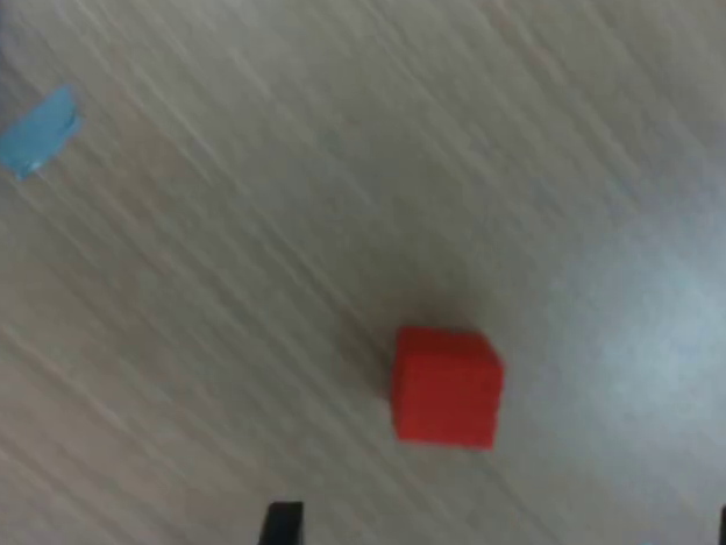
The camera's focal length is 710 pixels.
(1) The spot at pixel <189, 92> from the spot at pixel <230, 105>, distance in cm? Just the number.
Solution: 1.1
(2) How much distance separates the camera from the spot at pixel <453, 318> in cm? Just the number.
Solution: 20.4
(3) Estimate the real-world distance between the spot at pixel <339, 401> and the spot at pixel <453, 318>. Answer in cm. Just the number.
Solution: 4.1
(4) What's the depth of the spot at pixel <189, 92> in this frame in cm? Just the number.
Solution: 18.5
